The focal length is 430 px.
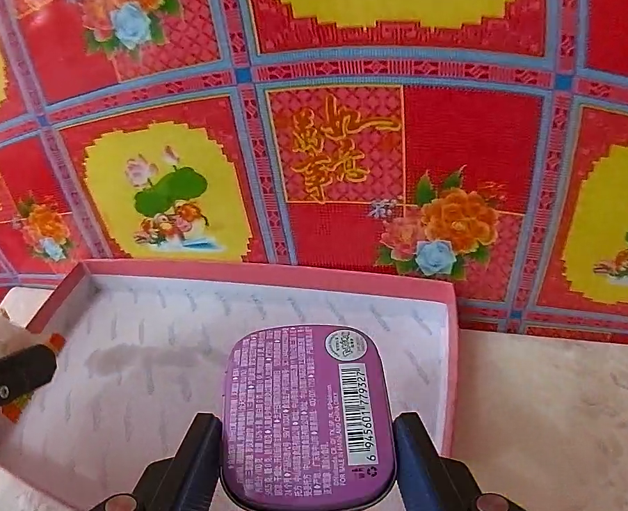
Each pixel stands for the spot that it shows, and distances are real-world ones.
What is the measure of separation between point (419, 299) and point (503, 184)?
3.44 inches

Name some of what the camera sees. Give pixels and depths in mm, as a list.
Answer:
- pale table (608, 436): 175 mm
- purple tin (302, 415): 109 mm

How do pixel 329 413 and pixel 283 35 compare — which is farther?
pixel 283 35

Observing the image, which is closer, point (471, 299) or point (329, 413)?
point (329, 413)

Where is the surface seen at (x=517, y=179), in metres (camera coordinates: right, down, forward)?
(0.100, -0.040, 0.193)

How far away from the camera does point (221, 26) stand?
18.0 centimetres

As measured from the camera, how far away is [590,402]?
0.640ft

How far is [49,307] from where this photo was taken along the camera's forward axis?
0.278 meters

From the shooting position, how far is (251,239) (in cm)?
26.1

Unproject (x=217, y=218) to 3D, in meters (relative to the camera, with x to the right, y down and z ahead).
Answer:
(-0.059, -0.023, 0.257)

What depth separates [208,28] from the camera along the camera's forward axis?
18.2 cm

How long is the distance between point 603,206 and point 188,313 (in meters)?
0.269

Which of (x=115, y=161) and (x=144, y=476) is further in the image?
(x=115, y=161)

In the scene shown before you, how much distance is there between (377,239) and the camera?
23.9 centimetres

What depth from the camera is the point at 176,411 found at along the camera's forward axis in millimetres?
226

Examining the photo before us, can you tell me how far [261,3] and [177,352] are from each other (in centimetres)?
21.0

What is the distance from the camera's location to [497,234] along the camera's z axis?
216 mm

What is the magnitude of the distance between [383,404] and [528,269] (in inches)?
6.16
